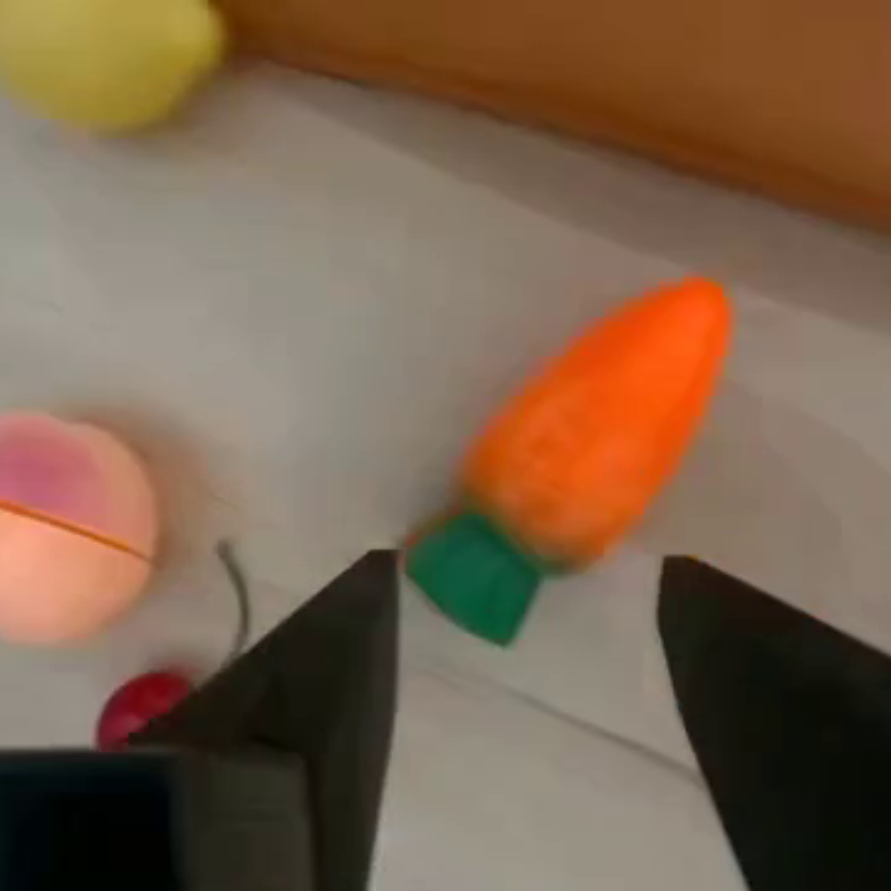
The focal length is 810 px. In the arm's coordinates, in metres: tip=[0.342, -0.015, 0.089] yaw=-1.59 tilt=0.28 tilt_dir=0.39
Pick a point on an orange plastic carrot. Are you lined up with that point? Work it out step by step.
Orange plastic carrot: pixel (590, 446)
Where the gripper would land: (527, 510)
Error right in the picture ≈ 0.013 m
Error up in the picture ≈ 0.014 m
Picture right, in the arm's axes = (cos(yaw), sin(yaw)) = (cos(-1.59), sin(-1.59)) = (-0.019, -1.000)
Picture up, in the arm's axes = (-sin(yaw), cos(yaw)) = (1.000, -0.019)
Move = error right · picture right + error up · picture up = 0.013 · (-0.019, -1.000) + 0.014 · (1.000, -0.019) = (0.014, -0.013) m
Target = tip + move = (0.342, -0.015) + (0.014, -0.013) = (0.356, -0.028) m
Length of the move = √(0.014² + (-0.013)²) = 0.019 m
Lined up (within 0.02 m)? 0.019 < 0.02, so yes
